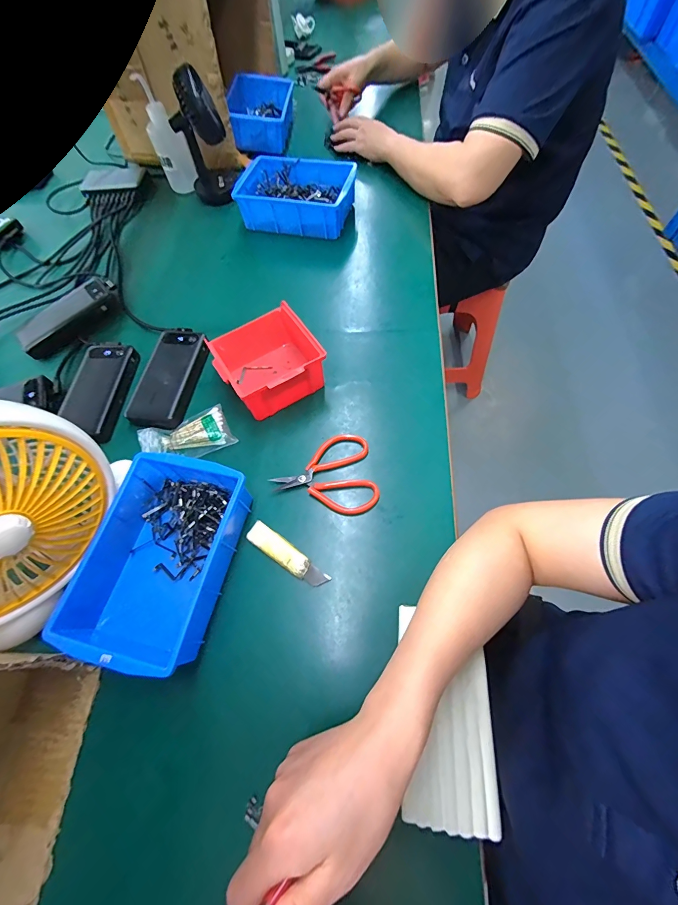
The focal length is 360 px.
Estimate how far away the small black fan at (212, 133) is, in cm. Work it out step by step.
Edges: (176, 69), (226, 204)
Physical span across the view ~ 27.0 cm
Span in pixels = sqrt((226 - 176)**2 + (204 - 69)**2) = 144 px
Distance = focal length * physical span / span in pixels = 360 * 27.0 / 144 = 67.5 cm
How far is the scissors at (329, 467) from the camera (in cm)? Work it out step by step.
Edges: (270, 482), (374, 482)
Physical span across the view ~ 12.7 cm
Span in pixels = 374 - 270 = 104 px
Distance = focal length * physical span / span in pixels = 360 * 12.7 / 104 = 44.0 cm
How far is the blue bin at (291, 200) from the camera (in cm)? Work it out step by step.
Edges: (232, 192), (354, 201)
Physical span across the view ~ 22.9 cm
Span in pixels = sqrt((354 - 232)**2 + (201 - 192)**2) = 122 px
Distance = focal length * physical span / span in pixels = 360 * 22.9 / 122 = 67.6 cm
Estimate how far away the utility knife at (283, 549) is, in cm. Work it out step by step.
Edges: (251, 528), (324, 584)
Physical span across the view ~ 10.4 cm
Span in pixels = sqrt((324 - 251)**2 + (584 - 528)**2) = 92 px
Distance = focal length * physical span / span in pixels = 360 * 10.4 / 92 = 40.7 cm
